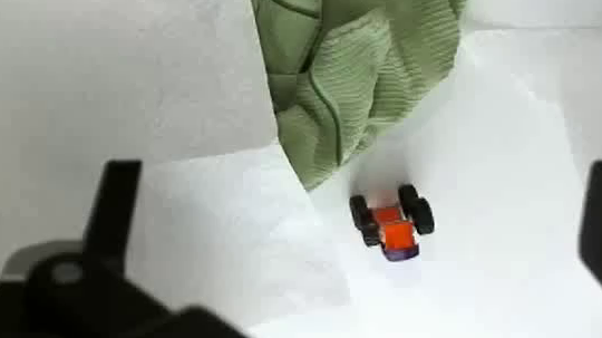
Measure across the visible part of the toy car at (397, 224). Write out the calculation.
True size ≈ 5.3 cm
Opposite edges: (360, 232), (432, 217)
Size in pixels = sqrt((432 - 360)^2 + (232 - 217)^2) = 74 px
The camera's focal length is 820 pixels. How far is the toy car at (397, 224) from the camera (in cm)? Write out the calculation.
Depth = focal length * true size / size in pixels = 820 * 5.3 / 74 = 58.7 cm
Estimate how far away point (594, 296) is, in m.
0.685
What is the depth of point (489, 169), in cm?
63.7
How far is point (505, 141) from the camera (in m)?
0.628
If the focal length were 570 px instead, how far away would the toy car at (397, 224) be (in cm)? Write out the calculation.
Depth = focal length * true size / size in pixels = 570 * 5.3 / 74 = 40.8 cm
